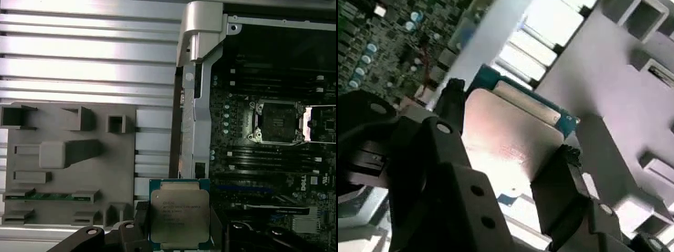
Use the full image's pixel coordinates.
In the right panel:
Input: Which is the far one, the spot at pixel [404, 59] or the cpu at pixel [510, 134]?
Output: The spot at pixel [404, 59].
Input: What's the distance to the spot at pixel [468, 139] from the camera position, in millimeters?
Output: 143 mm.
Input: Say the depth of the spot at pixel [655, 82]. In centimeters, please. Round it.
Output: 37 cm.
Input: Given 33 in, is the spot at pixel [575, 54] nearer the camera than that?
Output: Yes.
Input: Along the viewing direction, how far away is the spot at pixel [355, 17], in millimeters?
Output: 315 mm.
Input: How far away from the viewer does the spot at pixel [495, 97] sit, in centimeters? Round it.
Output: 14 cm.
